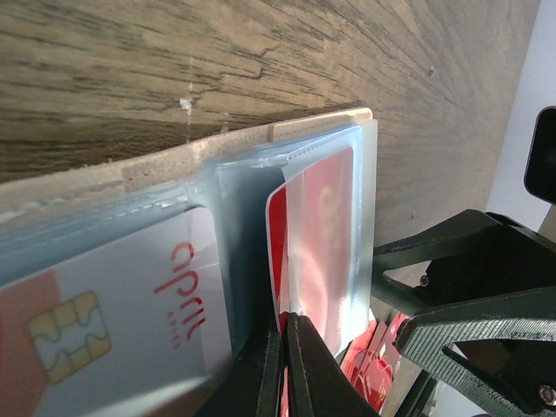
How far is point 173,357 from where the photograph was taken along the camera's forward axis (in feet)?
0.250

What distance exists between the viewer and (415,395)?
41.3 centimetres

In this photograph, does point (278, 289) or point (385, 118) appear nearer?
point (278, 289)

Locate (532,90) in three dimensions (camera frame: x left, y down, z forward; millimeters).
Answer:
(-423, -196, 560)

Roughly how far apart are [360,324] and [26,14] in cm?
15.7

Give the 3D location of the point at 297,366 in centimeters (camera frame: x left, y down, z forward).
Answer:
(-0.4, 3.1, 6.7)

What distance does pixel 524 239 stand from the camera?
6.20 inches

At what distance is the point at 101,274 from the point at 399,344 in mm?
100

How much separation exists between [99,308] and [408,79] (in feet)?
0.517

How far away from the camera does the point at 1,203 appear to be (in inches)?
1.89

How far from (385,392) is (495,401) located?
0.156 metres

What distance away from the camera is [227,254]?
8.9 cm

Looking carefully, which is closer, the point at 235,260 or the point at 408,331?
the point at 235,260

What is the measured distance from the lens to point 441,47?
0.615ft

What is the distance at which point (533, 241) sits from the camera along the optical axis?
153 millimetres

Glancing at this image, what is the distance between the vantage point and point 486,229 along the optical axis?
0.163m

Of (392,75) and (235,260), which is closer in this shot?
(235,260)

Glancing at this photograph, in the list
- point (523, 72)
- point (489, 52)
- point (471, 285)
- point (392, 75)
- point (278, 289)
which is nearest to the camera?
point (278, 289)

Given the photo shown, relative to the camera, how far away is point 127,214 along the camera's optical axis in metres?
0.065

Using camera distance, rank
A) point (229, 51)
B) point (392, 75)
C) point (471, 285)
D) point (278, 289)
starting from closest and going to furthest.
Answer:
point (229, 51), point (278, 289), point (392, 75), point (471, 285)

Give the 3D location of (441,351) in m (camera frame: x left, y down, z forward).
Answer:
(-0.057, 0.051, 0.119)

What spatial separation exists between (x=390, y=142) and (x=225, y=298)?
0.110 meters

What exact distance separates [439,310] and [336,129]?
7.2 centimetres
